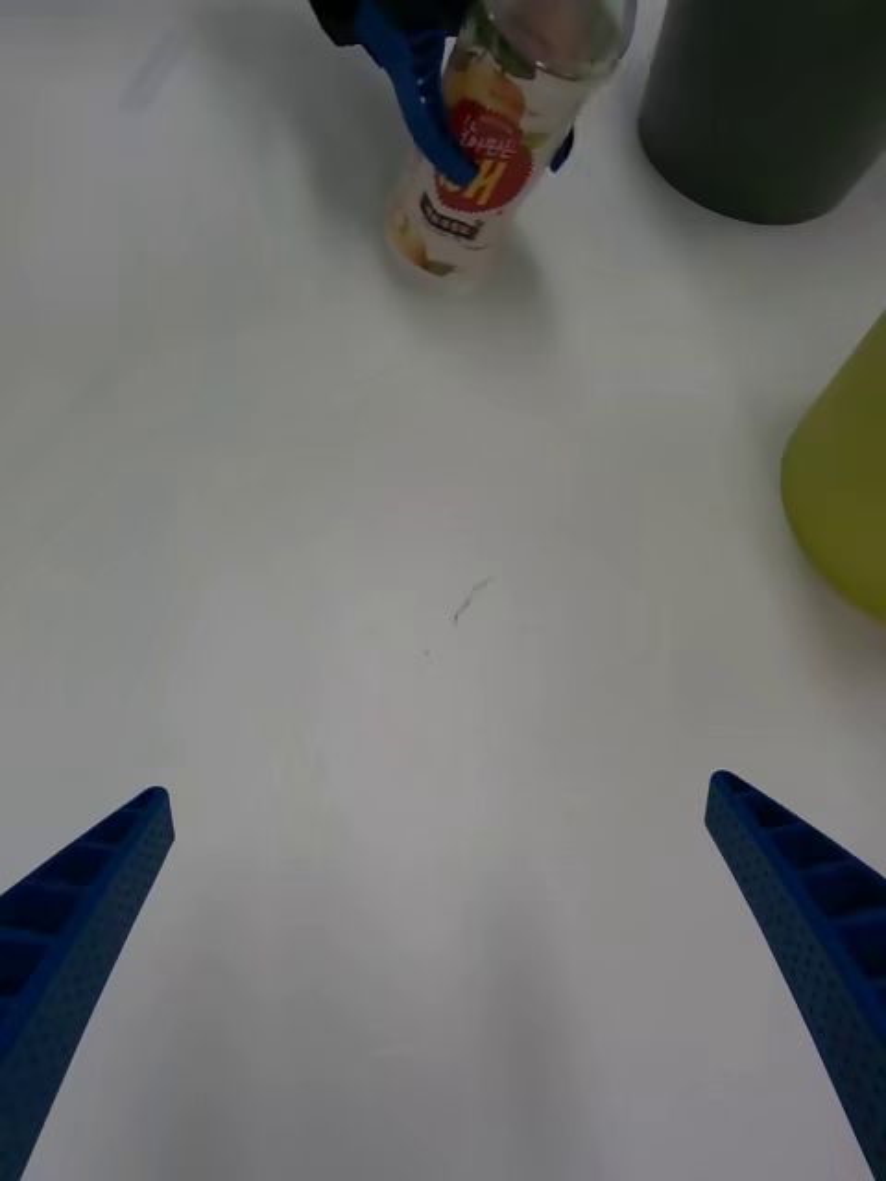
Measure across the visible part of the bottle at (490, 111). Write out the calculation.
True size ≈ 6.0 cm
Opposite edges: (443, 81), (554, 152)
Size in the image = √((554 - 443)² + (152 - 81)²) = 132 px
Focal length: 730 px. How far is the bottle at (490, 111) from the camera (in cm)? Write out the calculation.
Depth = focal length × true size / size in the image = 730 × 6.0 / 132 = 33.2 cm
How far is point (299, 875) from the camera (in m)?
0.293
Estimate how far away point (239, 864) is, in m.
0.291
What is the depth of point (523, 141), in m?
0.334
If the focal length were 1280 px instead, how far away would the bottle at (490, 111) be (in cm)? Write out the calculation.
Depth = focal length × true size / size in the image = 1280 × 6.0 / 132 = 58.2 cm
